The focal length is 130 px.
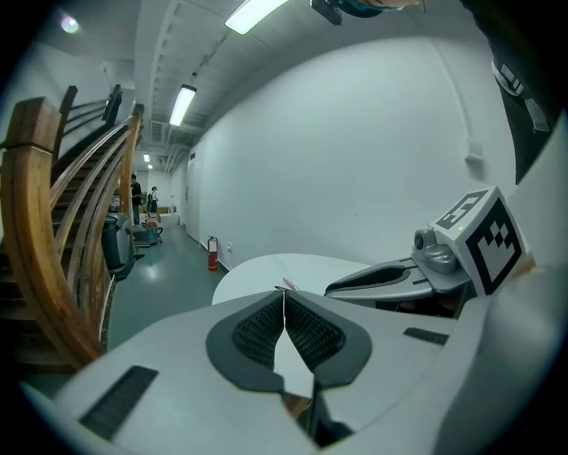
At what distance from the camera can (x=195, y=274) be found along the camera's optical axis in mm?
1540

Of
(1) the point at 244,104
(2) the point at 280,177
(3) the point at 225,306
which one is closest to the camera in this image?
(3) the point at 225,306

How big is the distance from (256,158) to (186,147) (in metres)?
3.350

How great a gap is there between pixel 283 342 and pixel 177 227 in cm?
448.6

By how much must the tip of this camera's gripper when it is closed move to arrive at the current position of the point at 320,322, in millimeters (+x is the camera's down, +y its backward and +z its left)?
(1, 46, -14)

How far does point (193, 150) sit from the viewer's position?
102.78 inches

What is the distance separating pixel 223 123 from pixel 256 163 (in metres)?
1.263

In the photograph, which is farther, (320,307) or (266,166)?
(266,166)

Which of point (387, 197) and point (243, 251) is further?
point (243, 251)

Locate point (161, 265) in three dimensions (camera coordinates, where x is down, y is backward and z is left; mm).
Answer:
(605, -1530, 1760)

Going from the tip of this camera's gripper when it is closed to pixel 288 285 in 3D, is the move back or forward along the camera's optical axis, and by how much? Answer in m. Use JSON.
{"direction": "forward", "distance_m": 0.274}

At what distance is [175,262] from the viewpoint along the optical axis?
5.563 feet

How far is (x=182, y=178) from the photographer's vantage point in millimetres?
3454

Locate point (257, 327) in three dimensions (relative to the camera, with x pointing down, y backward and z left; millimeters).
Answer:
(62, -68, 14)

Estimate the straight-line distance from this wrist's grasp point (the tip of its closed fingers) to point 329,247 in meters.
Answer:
0.672

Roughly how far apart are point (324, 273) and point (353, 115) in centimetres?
81.9

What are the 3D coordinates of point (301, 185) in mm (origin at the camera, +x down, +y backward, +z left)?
(-244, -830, -122)

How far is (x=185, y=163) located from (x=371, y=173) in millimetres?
4601

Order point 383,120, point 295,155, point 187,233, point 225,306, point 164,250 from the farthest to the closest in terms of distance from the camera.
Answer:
1. point 187,233
2. point 164,250
3. point 295,155
4. point 383,120
5. point 225,306

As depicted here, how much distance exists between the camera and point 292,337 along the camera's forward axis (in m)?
0.085

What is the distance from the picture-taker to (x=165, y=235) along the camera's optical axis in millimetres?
2689

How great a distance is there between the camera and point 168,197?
388.5 centimetres

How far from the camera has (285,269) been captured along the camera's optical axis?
0.484 meters

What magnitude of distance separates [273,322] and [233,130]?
188.9 cm

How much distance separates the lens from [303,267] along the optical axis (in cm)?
51.3

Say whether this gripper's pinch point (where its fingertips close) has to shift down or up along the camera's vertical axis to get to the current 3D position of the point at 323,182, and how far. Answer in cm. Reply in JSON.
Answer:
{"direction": "up", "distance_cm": 28.8}

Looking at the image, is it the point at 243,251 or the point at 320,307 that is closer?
the point at 320,307
